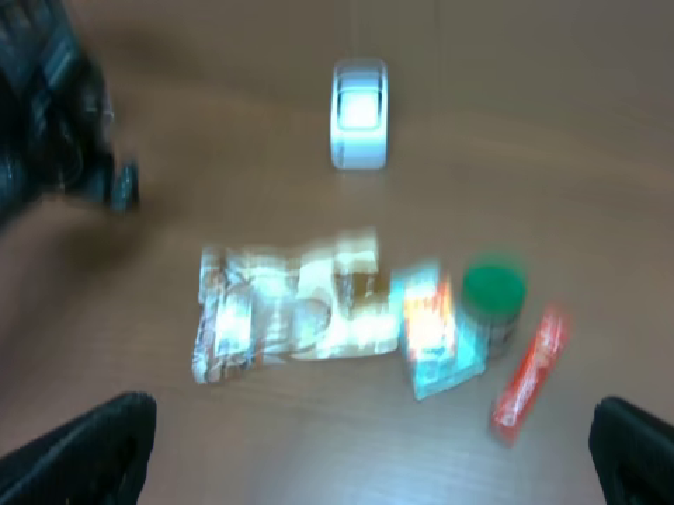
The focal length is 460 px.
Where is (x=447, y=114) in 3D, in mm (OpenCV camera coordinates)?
(198, -248, 800)

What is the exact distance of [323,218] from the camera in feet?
2.233

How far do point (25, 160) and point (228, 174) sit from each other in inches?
12.89

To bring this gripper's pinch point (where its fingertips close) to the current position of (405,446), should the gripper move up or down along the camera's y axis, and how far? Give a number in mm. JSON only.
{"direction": "down", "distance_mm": 158}

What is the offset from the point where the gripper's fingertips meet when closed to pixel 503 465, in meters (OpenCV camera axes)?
(0.152, 0.169, 0.328)

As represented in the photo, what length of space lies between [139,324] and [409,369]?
0.337 metres

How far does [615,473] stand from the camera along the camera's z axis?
8.2 centimetres

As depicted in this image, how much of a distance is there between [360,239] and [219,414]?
0.289 m

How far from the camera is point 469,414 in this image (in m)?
0.459

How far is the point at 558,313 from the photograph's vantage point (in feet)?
1.729

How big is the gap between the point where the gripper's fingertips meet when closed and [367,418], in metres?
0.401

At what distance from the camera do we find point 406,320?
499 mm

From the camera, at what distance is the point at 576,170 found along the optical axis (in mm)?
698

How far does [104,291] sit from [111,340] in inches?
3.33

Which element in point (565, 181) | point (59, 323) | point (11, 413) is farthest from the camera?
point (565, 181)

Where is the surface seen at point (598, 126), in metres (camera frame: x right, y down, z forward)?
(0.421, -0.202, 0.694)

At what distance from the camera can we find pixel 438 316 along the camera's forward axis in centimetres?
49.0

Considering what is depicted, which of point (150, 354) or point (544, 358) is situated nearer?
point (544, 358)

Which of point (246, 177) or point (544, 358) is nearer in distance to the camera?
point (544, 358)

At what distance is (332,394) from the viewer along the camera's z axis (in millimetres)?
493

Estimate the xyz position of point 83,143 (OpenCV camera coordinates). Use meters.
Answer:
(-0.286, -0.124, 0.539)

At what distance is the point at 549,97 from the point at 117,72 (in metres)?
0.958

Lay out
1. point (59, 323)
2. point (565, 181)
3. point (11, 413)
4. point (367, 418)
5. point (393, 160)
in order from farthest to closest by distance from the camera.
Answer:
point (393, 160) > point (565, 181) > point (59, 323) > point (11, 413) > point (367, 418)

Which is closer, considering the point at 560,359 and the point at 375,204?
the point at 560,359

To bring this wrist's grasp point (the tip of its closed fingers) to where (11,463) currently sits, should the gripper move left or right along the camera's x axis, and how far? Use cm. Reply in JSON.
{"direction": "left", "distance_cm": 5.3}

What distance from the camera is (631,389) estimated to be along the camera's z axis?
45.5 centimetres

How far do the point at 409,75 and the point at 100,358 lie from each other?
0.632 meters
